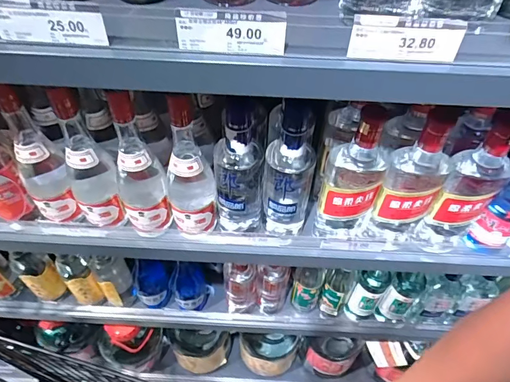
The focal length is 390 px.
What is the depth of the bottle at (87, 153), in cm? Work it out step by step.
Edges: (70, 88), (106, 227)
True size ≈ 20.2 cm
Size in pixels = sqrt((106 - 70)^2 + (227 - 88)^2) = 144 px
Distance = focal length * true size / size in pixels = 390 * 20.2 / 144 = 54.7 cm
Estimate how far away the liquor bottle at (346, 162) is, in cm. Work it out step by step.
Edges: (369, 102), (340, 238)
True size ≈ 19.6 cm
Size in pixels = sqrt((369 - 340)^2 + (238 - 102)^2) = 139 px
Distance = focal length * true size / size in pixels = 390 * 19.6 / 139 = 55.0 cm
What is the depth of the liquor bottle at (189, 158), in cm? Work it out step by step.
Edges: (190, 95), (192, 234)
True size ≈ 19.7 cm
Size in pixels = sqrt((192 - 190)^2 + (234 - 95)^2) = 139 px
Distance = focal length * true size / size in pixels = 390 * 19.7 / 139 = 55.3 cm
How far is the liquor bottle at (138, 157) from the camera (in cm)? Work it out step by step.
Edges: (126, 91), (147, 236)
True size ≈ 20.9 cm
Size in pixels = sqrt((147 - 126)^2 + (236 - 91)^2) = 147 px
Distance = focal length * true size / size in pixels = 390 * 20.9 / 147 = 55.4 cm
